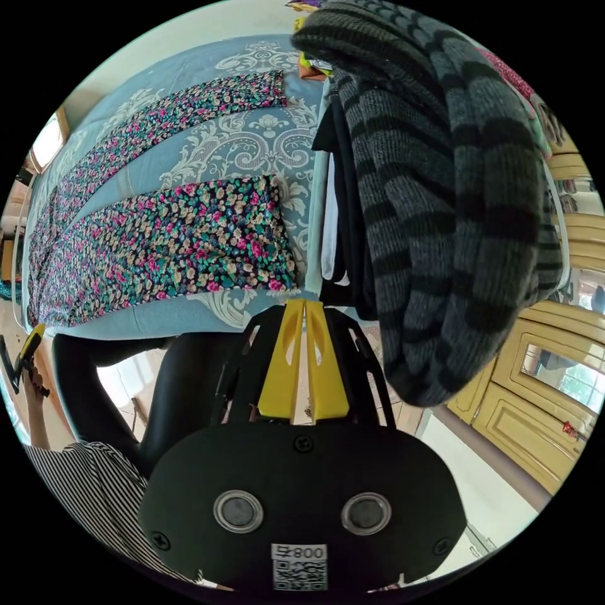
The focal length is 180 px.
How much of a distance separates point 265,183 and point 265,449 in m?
0.236

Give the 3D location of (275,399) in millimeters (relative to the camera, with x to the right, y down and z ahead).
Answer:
(-11, 35, 62)

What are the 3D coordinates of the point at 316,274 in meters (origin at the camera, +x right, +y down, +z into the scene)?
(0.012, -0.036, 0.184)

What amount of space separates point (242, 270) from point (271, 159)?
0.162 m

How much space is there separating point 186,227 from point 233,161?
11.3cm

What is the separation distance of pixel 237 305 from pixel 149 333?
0.521 feet

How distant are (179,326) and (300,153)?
29.1cm

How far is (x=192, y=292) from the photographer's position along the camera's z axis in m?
0.182

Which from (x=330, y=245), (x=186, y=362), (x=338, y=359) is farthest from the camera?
(x=186, y=362)

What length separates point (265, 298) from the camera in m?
0.209

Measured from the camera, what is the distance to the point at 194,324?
0.208 meters

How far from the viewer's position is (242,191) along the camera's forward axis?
0.180 m

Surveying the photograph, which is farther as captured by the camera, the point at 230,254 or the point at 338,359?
the point at 230,254

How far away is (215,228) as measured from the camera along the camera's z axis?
184mm

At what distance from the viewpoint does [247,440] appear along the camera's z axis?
4.4 cm

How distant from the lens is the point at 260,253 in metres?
0.191

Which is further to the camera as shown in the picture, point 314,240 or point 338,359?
point 314,240

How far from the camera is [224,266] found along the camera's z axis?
184mm

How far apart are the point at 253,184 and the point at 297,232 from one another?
0.270ft

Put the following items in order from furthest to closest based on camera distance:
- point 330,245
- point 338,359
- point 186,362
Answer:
point 186,362 → point 330,245 → point 338,359

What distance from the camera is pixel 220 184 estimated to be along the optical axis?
17.3 cm

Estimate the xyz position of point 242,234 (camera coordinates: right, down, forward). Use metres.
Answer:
(-0.073, -0.087, 0.189)
